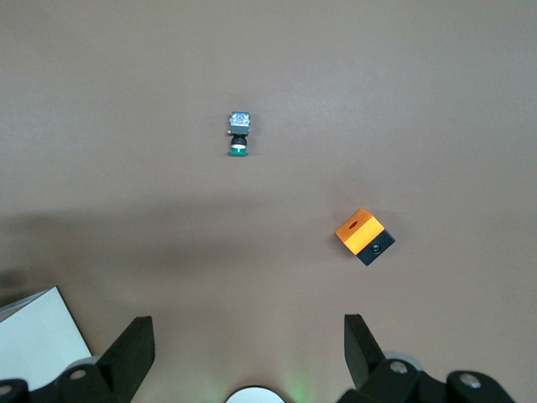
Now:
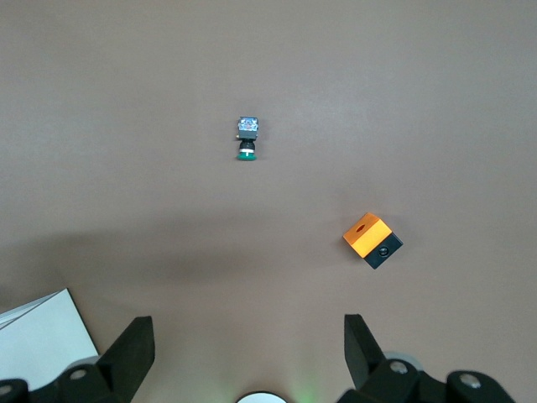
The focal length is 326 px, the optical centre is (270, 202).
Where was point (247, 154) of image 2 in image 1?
[238, 149]
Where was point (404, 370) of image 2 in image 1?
on the gripper
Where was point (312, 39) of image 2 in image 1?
[305, 32]
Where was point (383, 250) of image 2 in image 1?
[376, 247]
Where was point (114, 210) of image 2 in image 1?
[104, 206]
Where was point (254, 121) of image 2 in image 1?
[246, 116]
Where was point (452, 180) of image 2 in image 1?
[446, 176]
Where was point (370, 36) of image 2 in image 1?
[364, 29]
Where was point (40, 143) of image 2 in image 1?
[26, 137]
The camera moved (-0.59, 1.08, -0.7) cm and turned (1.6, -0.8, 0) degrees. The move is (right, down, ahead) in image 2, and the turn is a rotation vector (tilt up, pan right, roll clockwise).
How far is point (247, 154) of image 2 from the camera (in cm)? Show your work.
In image 1: (238, 149)
Lens distortion: small
Without the rotation = (238, 149) rotated by (-1.6, 0.8, 0) degrees = (243, 158)
Disparity in x = 243 - 247 = -4 px, too small to triangulate
Estimated depth ~ 61.2 cm
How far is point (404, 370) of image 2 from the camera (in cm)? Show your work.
In image 1: it moves with the camera, so can't triangulate
Estimated depth ~ 10.2 cm
